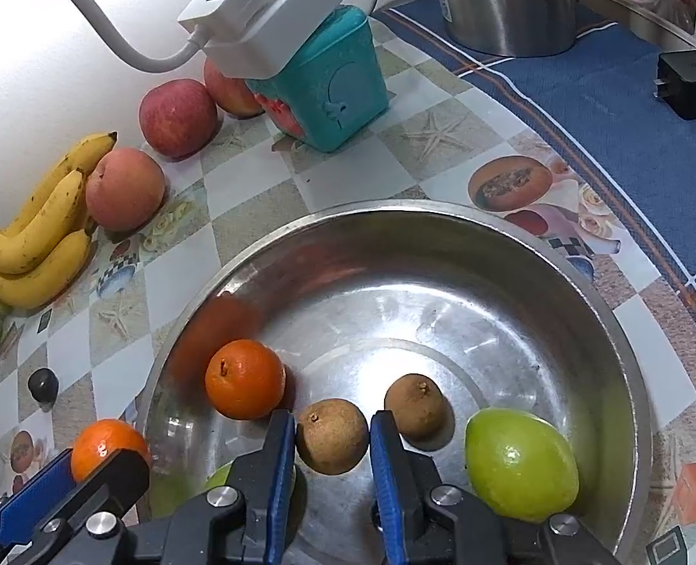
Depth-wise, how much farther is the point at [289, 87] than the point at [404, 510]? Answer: ~5.8 in.
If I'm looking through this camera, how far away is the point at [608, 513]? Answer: ~4.2 in.
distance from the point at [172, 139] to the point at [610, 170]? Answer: ~13.3 in.
